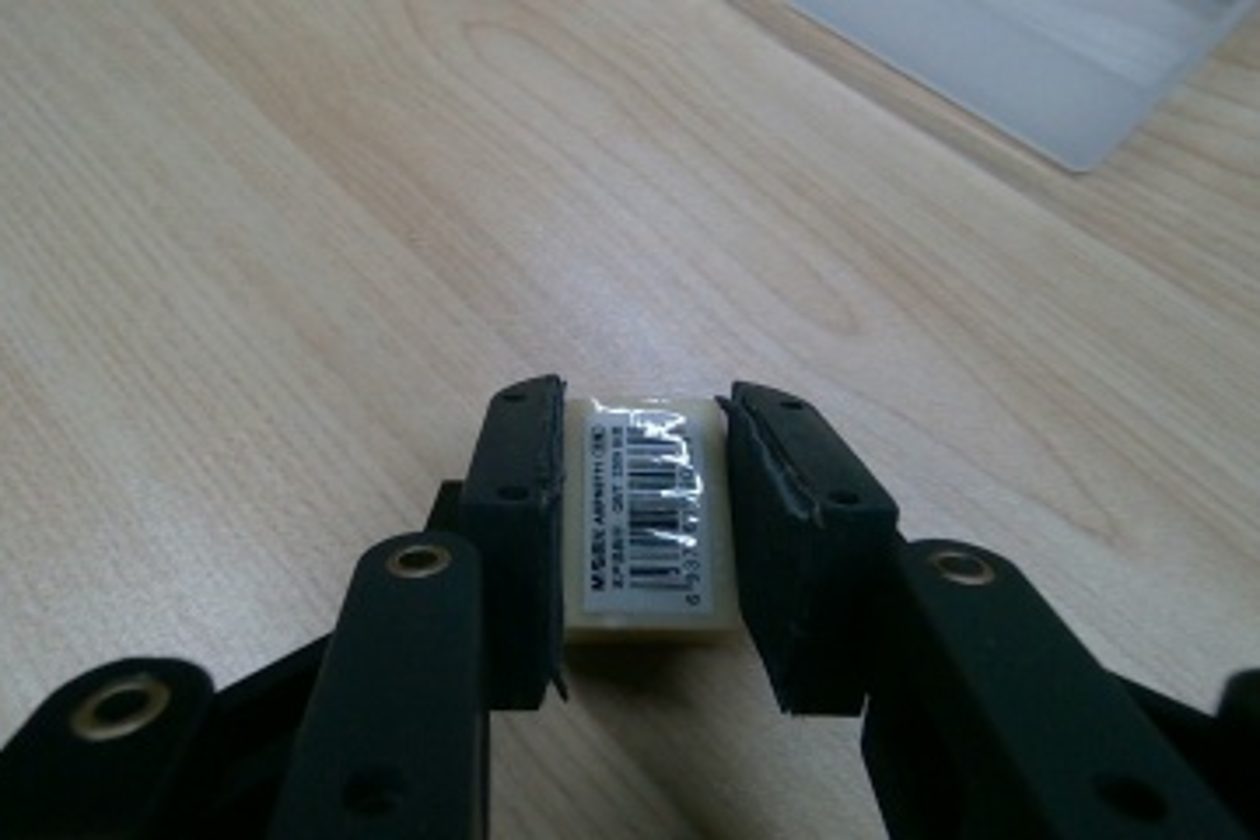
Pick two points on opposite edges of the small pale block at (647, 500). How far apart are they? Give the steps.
Real size ≈ 2.8 cm
Edges: (644, 401), (651, 629)
Size in pixels = √((651 − 644)² + (629 − 401)²) = 228 px
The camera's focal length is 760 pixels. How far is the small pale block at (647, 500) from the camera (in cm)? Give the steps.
Depth = focal length × real size ÷ size in pixels = 760 × 2.8 ÷ 228 = 9.3 cm
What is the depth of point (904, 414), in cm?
12.0
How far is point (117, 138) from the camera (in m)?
0.15
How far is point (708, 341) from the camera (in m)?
0.13
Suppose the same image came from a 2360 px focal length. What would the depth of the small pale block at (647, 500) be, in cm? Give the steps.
Depth = focal length × real size ÷ size in pixels = 2360 × 2.8 ÷ 228 = 29.0 cm
